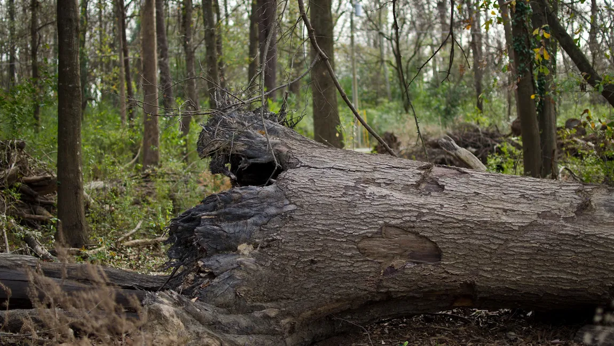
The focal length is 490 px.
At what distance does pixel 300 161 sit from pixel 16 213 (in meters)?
4.28

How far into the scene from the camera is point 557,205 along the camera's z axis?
385 cm

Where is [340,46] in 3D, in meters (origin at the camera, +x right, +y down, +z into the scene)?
(1.65, -6.25, 24.36)

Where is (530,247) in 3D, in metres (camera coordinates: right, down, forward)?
(1.68, 0.56, 3.70)

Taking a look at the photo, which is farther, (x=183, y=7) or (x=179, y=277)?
(x=183, y=7)

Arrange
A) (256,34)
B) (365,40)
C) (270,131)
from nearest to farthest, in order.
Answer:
(270,131)
(256,34)
(365,40)

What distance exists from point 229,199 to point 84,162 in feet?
16.8

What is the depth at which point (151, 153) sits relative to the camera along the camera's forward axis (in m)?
10.6

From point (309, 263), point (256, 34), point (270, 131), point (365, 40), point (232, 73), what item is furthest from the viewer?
point (365, 40)

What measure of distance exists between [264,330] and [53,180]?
4.71 metres

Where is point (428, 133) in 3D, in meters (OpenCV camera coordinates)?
(3.28, -1.05, 13.33)

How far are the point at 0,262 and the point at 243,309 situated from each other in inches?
75.0

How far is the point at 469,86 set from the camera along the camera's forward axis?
19750 millimetres

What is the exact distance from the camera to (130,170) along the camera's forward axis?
34.5 feet

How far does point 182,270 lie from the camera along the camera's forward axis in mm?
3867

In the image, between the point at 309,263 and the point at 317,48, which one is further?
the point at 317,48

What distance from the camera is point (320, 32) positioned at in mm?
8219

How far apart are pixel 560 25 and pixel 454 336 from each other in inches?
187

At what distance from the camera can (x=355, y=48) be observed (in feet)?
101

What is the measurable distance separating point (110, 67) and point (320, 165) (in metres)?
19.8

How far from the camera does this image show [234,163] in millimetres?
4387

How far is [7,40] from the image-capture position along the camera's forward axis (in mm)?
15172

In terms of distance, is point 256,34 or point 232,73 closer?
point 256,34
